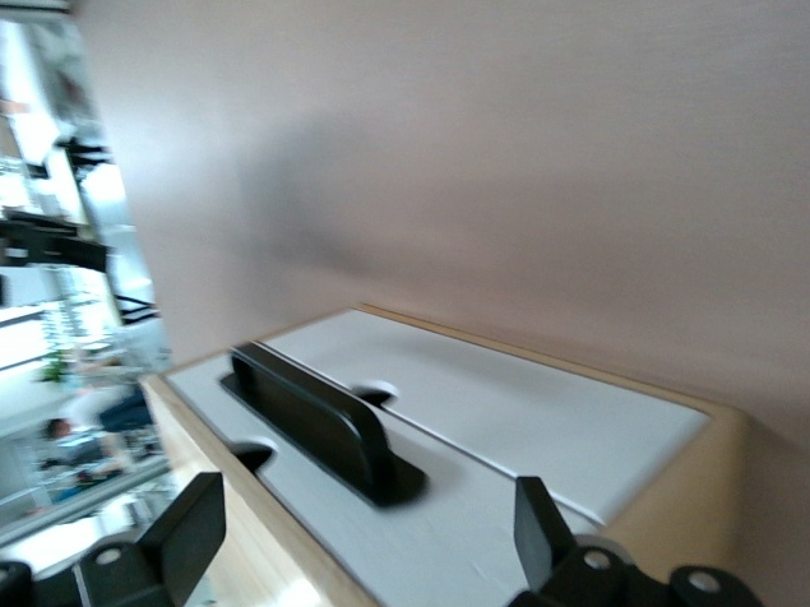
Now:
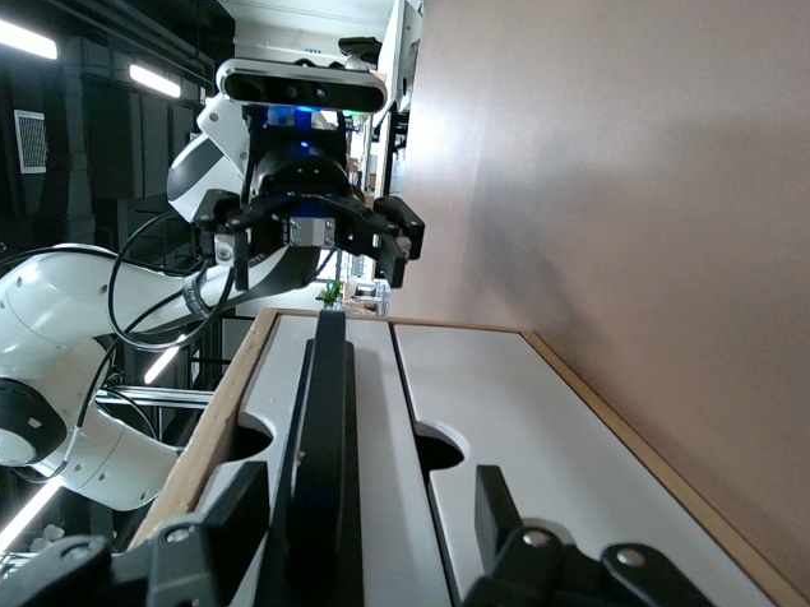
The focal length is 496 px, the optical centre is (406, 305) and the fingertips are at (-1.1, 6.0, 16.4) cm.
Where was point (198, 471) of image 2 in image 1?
[252, 481]
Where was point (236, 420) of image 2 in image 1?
[228, 451]
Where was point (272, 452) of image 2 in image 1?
[284, 452]
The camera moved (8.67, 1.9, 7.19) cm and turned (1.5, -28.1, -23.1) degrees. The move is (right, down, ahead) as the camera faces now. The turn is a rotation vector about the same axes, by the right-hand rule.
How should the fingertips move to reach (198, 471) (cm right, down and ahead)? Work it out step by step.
Same point in image 1: (252, 481)
Lens distortion: small
With the camera's turn undone = (252, 481) rotated by (-1.5, 28.1, 23.1) degrees = (438, 461)
Disparity in x = 438 - 198 = 240 px
Pixels from centre = 438 - 406 = 32 px
Depth = (focal length × move right - pixels from centre × move ahead) / disparity = (496 × 8.67 - 32 × 7.19) / 240 = (4300.32 - 230.08) / 240 = 4070.24 / 240 = 17.0 cm
Right of the camera = (x - centre x) × depth / focal length = (198 - 406) × 17.0 / 496 = -7.1 cm
Down from the camera = (y - centre y) × depth / focal length = (471 - 305) × 17.0 / 496 = 5.7 cm
Offset = (right, down, depth) - fingertips = (-7.1, 5.7, 17.0) - (-1.1, 6.0, 16.4) = (-6.0, -0.3, 0.6) cm
Between the fingers? no
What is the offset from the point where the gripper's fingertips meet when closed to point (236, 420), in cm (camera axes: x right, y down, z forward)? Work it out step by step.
Same point in image 1: (228, 451)
Lens distortion: small
With the camera's turn undone = (228, 451) rotated by (-1.5, 28.1, 23.1) degrees = (430, 425)
Disparity in x = 430 - 236 = 194 px
Pixels from centre = 430 - 406 = 24 px
Depth = (focal length × move right - pixels from centre × move ahead) / disparity = (496 × 8.67 - 24 × 7.19) / 194 = (4300.32 - 172.56) / 194 = 4127.76 / 194 = 21.3 cm
Right of the camera = (x - centre x) × depth / focal length = (236 - 406) × 21.3 / 496 = -7.3 cm
Down from the camera = (y - centre y) × depth / focal length = (420 - 305) × 21.3 / 496 = 4.9 cm
Offset = (right, down, depth) - fingertips = (-7.3, 4.9, 21.3) - (-1.1, 6.0, 16.4) = (-6.2, -1.1, 4.9) cm
Between the fingers? no
